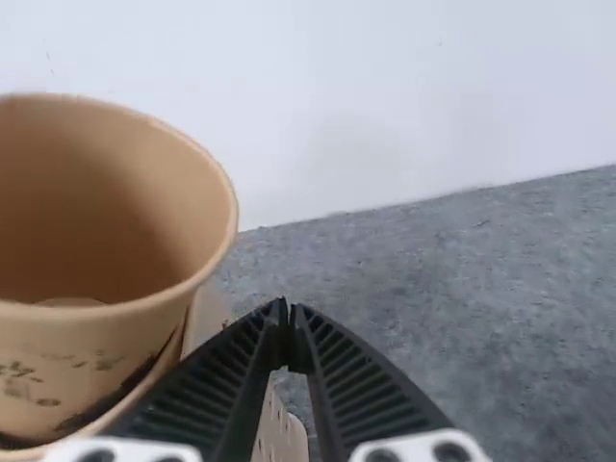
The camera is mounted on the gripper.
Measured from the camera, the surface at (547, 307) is 12 inches away.
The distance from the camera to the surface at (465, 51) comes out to 13 inches.
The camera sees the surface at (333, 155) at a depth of 15 inches.
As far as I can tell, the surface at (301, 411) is 11 inches from the camera.
